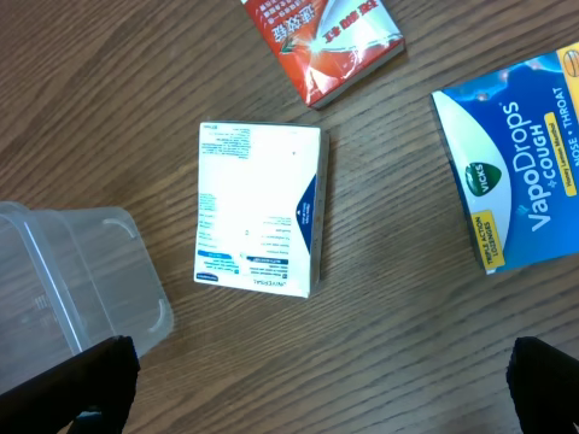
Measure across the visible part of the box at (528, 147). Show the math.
Actual size ≈ 11.0 cm
Edge pixels: (506, 69), (559, 256)
Size in pixels = √((559 - 506)² + (256 - 69)²) = 194 px
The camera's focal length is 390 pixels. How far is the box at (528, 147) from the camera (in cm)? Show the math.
Distance = focal length × actual size / size in pixels = 390 × 11.0 / 194 = 22.1 cm
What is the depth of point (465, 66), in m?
0.246
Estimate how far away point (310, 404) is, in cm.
29.8
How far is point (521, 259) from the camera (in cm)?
22.5
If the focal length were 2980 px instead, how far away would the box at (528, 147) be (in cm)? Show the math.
Distance = focal length × actual size / size in pixels = 2980 × 11.0 / 194 = 169.0 cm
